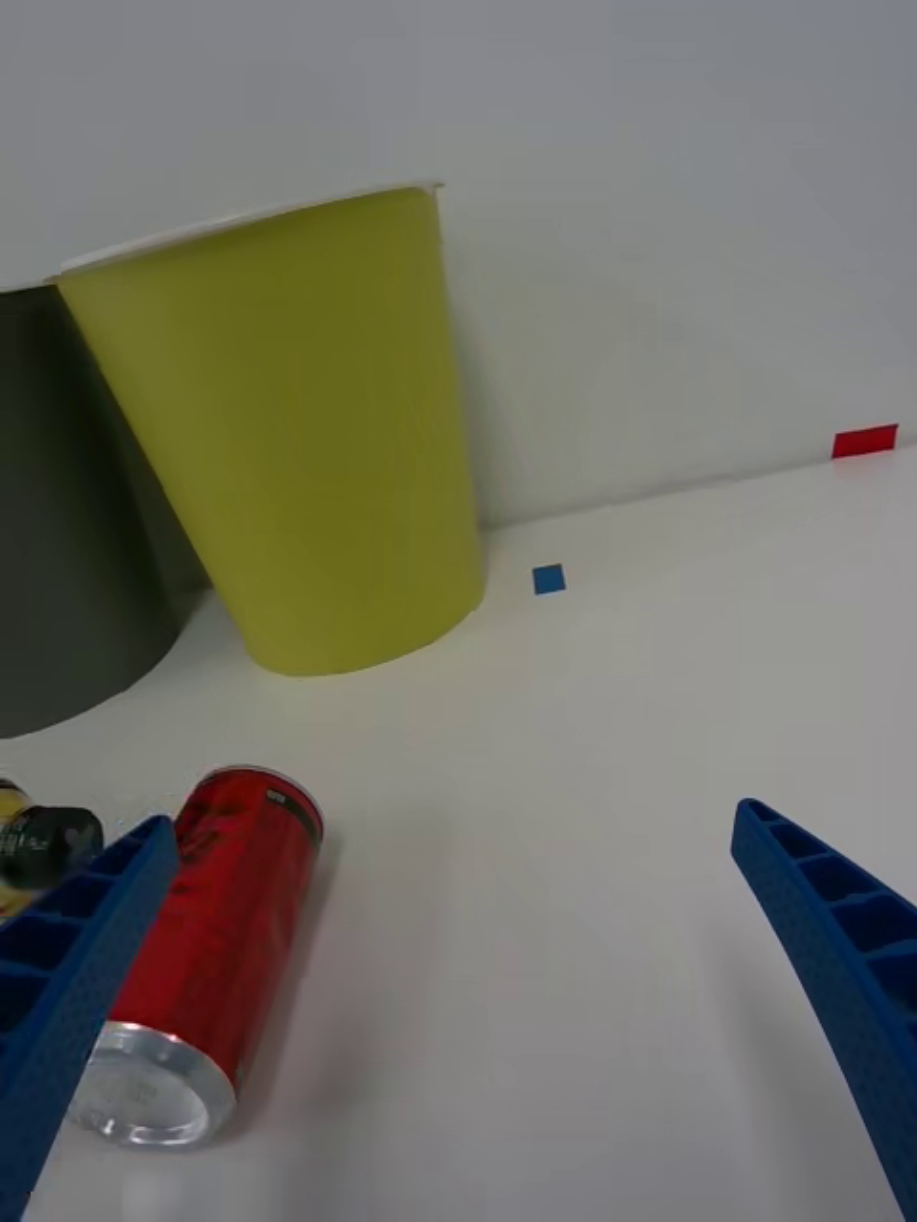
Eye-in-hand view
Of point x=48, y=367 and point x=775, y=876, point x=48, y=367 is higher.
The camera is two hundred seven millimetres above the work surface.
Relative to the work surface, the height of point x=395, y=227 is two hundred thirteen millimetres.
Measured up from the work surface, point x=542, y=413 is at seventy-nine millimetres.
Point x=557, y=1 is three hundred eight millimetres above the work surface.
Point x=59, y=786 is zero millimetres above the work surface.
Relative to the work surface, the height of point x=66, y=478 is one hundred thirty-one millimetres.
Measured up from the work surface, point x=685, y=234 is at one hundred seventy-three millimetres.
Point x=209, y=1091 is twenty-nine millimetres above the work surface.
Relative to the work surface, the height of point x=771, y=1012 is zero millimetres.
